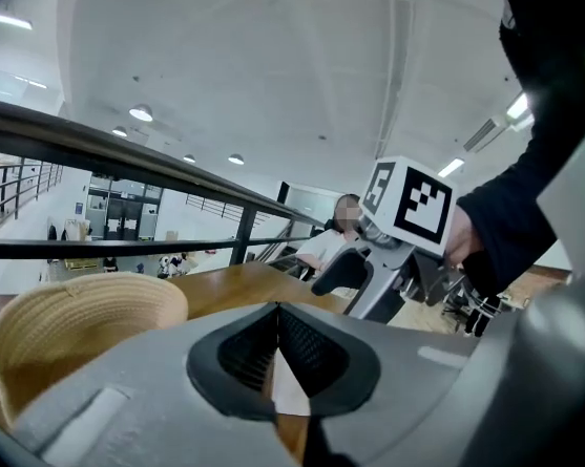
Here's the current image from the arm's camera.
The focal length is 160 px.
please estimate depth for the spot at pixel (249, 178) The spot at pixel (249, 178) sits about 6.228 m away.
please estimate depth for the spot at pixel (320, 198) The spot at pixel (320, 198) sits about 6.515 m away.
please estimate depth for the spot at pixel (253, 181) The spot at pixel (253, 181) sits about 6.230 m away.
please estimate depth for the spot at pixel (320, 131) The spot at pixel (320, 131) sits about 3.944 m away.
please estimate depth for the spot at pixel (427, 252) The spot at pixel (427, 252) sits about 0.108 m away.
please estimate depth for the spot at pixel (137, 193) The spot at pixel (137, 193) sits about 4.922 m away.
